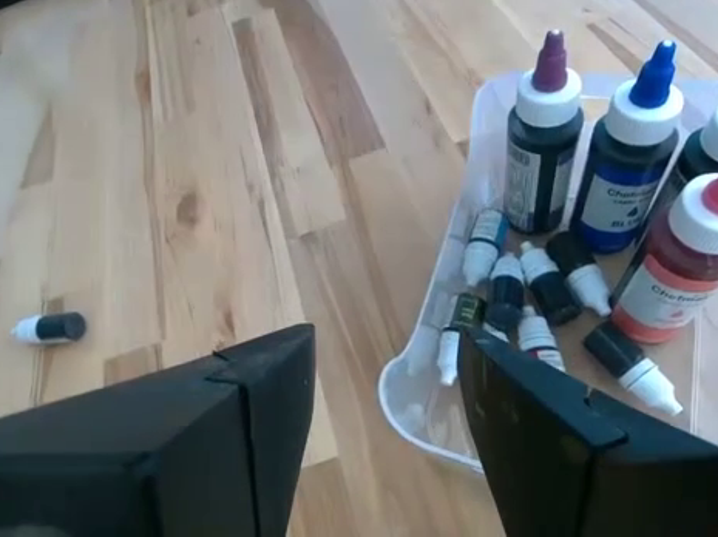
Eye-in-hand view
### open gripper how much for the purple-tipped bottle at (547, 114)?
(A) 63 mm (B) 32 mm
(B)

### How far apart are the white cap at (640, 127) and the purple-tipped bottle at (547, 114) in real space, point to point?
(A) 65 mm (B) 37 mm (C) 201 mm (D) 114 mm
(B)

